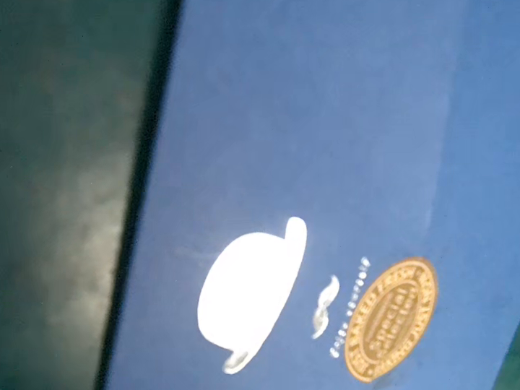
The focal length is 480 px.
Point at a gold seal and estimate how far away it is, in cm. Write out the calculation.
Location: (391, 315)
Edges: (356, 378), (425, 260)
Apparent size = √((425 − 356)² + (378 − 260)²) = 137 px
Physical size ≈ 2.5 cm
Distance = focal length × physical size ÷ apparent size = 480 × 2.5 ÷ 137 = 8.8 cm
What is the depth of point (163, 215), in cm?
6.0
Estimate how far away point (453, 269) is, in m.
0.100
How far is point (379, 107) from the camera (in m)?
0.071
